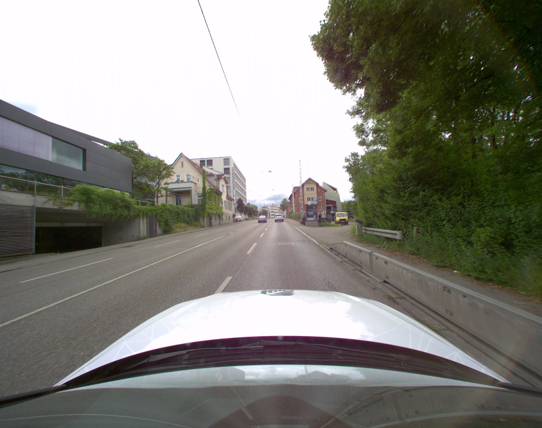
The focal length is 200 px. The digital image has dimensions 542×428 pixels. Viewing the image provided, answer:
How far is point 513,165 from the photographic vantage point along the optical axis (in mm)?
5325

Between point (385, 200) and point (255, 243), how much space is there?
6.50 metres

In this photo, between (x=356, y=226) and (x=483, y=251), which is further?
(x=356, y=226)

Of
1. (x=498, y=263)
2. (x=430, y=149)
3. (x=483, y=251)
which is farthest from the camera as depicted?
(x=430, y=149)

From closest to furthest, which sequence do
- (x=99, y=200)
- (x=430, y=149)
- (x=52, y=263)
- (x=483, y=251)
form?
(x=483, y=251) → (x=430, y=149) → (x=52, y=263) → (x=99, y=200)

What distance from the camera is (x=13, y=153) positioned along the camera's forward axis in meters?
14.1

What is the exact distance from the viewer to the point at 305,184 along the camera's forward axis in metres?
71.8

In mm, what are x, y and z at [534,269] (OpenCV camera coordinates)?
(4582, 983, 3578)

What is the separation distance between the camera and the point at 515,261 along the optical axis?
3891mm

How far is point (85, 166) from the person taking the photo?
1959 cm

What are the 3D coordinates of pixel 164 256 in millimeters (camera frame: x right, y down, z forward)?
(-4335, 1703, 7985)

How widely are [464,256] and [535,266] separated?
0.99m

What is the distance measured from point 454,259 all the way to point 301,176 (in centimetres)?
2468

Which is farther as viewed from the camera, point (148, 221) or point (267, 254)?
point (148, 221)

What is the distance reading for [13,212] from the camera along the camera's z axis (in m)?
10.1

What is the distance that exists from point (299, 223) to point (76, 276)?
25.9 metres

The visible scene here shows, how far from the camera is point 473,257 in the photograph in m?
4.30

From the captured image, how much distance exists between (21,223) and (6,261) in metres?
2.24

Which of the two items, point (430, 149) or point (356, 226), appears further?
point (356, 226)

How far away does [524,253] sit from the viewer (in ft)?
13.2

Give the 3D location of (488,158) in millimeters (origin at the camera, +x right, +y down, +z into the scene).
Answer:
(7021, -1774, 6673)

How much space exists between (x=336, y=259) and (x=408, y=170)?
14.4 ft

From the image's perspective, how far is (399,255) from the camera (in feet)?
22.1
